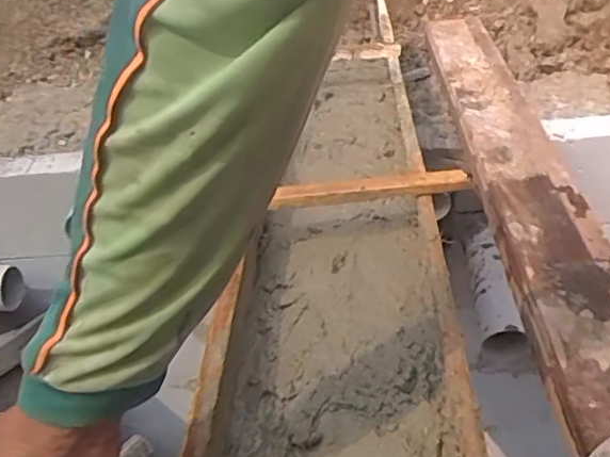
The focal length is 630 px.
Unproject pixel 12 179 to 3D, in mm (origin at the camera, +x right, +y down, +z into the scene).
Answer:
(-543, -92, 1200)

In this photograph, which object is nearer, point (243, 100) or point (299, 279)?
point (243, 100)

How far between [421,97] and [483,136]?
1.271 ft

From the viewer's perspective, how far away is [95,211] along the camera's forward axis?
0.316 meters

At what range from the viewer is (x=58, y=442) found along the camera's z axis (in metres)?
0.377

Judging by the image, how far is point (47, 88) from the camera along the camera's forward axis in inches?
58.59

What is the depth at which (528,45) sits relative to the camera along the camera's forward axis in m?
1.354

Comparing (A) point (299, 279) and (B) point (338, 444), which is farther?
(A) point (299, 279)

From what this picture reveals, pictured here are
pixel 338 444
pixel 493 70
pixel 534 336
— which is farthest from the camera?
pixel 493 70

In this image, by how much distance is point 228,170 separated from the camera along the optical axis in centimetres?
30.2

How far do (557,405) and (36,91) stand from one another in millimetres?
1314

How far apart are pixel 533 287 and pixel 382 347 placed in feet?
0.728

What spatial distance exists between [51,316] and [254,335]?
33.2cm

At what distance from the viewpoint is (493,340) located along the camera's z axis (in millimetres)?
1004

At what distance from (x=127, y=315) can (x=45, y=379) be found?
0.207ft

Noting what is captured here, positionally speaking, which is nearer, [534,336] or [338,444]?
[338,444]

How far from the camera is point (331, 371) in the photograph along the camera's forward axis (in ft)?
2.025

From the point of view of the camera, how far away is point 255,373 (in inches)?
24.71

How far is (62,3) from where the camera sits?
167.3 centimetres

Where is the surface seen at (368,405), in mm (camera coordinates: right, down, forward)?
(59, 163, 582)

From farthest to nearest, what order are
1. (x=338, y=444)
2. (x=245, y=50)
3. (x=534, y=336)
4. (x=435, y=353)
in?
1. (x=534, y=336)
2. (x=435, y=353)
3. (x=338, y=444)
4. (x=245, y=50)

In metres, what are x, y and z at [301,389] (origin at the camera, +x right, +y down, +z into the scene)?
(-0.003, 0.153, 0.603)

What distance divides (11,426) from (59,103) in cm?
119.0
